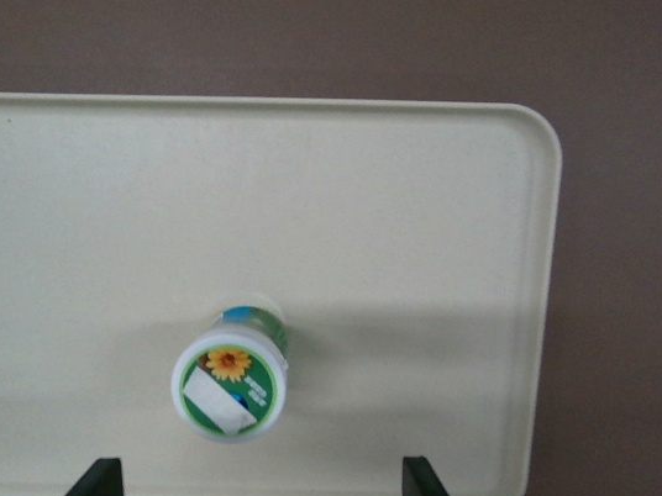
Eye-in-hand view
the green gum left/right from fingers:
Left by 20 mm
depth at the cream tray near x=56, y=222:
294 mm
the cream tray left/right of gripper:
Left
